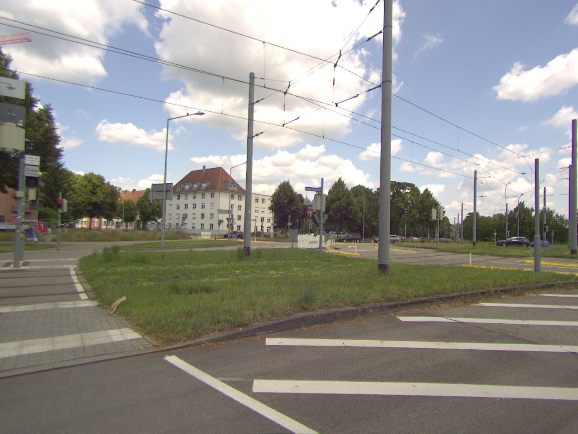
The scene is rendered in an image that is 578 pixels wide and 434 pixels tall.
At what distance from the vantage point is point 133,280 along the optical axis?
8665mm

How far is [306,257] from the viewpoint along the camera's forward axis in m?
16.4

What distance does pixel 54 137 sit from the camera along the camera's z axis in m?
22.8

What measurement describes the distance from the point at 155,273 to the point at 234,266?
2.87 meters

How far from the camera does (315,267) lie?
12.7m

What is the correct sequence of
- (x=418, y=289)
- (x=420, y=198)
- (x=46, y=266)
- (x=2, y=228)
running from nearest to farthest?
1. (x=418, y=289)
2. (x=46, y=266)
3. (x=2, y=228)
4. (x=420, y=198)

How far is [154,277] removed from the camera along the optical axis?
9362mm

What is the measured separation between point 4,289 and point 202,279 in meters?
4.05

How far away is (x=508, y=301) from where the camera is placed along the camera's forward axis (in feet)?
23.6

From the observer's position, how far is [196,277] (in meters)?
9.49

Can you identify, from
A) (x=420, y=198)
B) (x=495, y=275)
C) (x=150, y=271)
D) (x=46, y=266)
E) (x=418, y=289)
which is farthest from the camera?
(x=420, y=198)

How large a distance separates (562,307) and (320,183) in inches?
531

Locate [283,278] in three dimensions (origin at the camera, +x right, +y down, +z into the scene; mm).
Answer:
(-137, 1509, 9130)

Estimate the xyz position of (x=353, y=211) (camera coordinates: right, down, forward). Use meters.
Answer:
(12.89, -1.18, 71.18)

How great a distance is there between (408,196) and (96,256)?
7238 cm

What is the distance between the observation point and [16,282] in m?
8.25

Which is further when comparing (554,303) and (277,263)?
(277,263)

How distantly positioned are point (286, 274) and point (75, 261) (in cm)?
851

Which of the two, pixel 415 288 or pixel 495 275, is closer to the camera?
pixel 415 288

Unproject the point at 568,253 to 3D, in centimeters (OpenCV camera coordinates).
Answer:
(1598, 201, 2054)

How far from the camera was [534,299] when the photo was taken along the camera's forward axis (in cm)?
743

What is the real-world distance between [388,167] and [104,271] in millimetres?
8662

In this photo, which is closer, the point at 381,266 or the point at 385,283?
the point at 385,283
